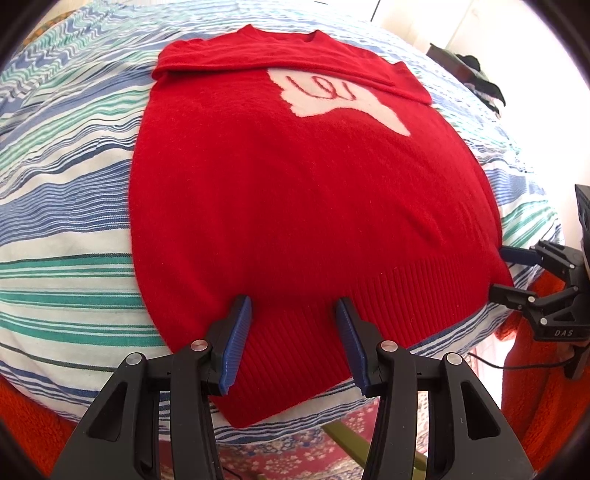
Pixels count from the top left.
Between pixel (257, 260) and pixel (448, 251), which is at greater depth?
pixel (448, 251)
Between pixel (271, 207) and pixel (264, 134), which is at greater depth?
pixel (264, 134)
Between pixel (295, 176) and pixel (273, 269), which is at greater depth?
pixel (295, 176)
In this photo, does the red knit sweater near (295, 192) lie less than 8 cm from the point the shot was taken from?
no
For this image, determine the depth of pixel (343, 291). Answer in centimetres.
11.2 cm
How far from the red knit sweater near (295, 192) is pixel (273, 269) (centimetres)?
4.5 cm
